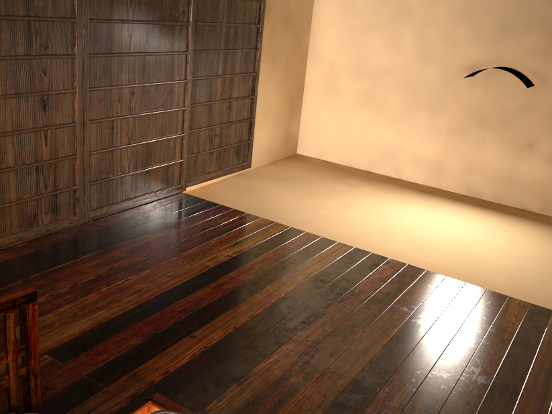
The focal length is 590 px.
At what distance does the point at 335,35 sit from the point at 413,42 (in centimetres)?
74

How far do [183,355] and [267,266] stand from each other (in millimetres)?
1000

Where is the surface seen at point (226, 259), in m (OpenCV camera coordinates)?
(-0.28, 0.30, 3.38)

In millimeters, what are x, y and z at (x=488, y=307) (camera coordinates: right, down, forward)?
(1122, 531, 3139)

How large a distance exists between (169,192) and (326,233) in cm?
117

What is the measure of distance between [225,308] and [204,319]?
15cm

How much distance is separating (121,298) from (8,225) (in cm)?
87

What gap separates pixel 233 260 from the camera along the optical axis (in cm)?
338

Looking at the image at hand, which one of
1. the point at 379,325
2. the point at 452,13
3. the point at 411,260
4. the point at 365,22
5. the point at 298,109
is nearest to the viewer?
the point at 379,325

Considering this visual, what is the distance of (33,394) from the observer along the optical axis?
1.95m

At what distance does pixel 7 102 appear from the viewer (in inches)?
119

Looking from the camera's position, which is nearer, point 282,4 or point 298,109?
point 282,4

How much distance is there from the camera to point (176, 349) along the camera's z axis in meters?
2.49

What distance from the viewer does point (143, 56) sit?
376cm

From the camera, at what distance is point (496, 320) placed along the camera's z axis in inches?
119

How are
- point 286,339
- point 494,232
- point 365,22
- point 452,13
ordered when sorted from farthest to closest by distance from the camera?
1. point 365,22
2. point 452,13
3. point 494,232
4. point 286,339

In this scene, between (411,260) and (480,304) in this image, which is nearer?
(480,304)

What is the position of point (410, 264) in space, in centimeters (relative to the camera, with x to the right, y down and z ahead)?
(80, 35, 357)

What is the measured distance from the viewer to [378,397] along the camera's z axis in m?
2.32

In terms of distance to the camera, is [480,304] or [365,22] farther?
[365,22]

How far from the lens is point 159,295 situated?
291 cm

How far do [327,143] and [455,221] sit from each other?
1668 millimetres

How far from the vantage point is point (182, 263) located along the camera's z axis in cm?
327
